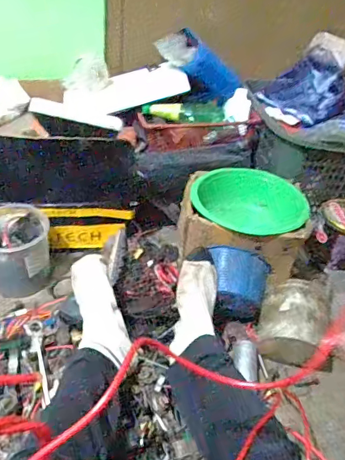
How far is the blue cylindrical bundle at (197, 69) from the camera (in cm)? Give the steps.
Opposite edges: (165, 36), (228, 99)
Physical size ≈ 24.5 cm
Apparent size = √((228 - 165)² + (99 - 36)²) = 89 px
Focal length ≈ 420 px
Depth = focal length × physical size / apparent size = 420 × 24.5 / 89 = 115.6 cm
